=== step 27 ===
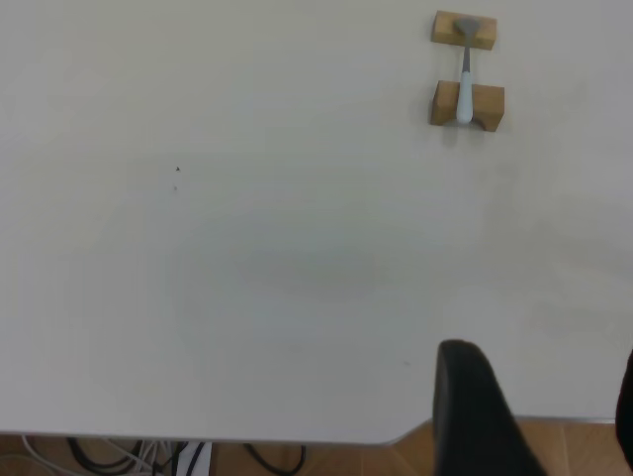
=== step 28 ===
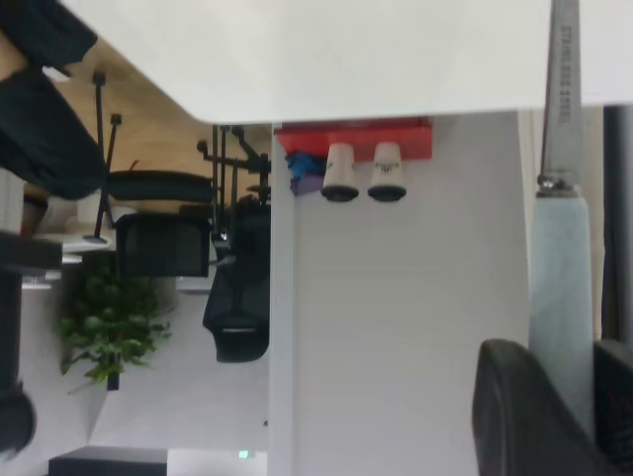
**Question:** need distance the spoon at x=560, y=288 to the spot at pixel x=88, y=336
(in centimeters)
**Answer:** roughly 589.6 centimeters

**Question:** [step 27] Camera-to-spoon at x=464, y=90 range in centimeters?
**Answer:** roughly 55.5 centimeters

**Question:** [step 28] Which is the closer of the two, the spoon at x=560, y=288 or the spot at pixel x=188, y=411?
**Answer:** the spoon at x=560, y=288

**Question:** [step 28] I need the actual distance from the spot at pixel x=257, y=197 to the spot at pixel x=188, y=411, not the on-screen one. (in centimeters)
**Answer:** roughly 259.9 centimeters

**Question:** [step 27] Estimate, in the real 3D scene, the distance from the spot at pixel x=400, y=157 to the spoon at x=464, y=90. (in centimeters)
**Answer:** roughly 8.2 centimeters

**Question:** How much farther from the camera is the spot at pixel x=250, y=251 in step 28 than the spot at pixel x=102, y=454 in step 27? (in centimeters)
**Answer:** 197.8 centimeters

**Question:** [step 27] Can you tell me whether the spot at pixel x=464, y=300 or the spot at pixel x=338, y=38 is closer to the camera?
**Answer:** the spot at pixel x=464, y=300

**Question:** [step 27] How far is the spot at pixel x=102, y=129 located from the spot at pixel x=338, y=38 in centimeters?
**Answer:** roughly 25.3 centimeters

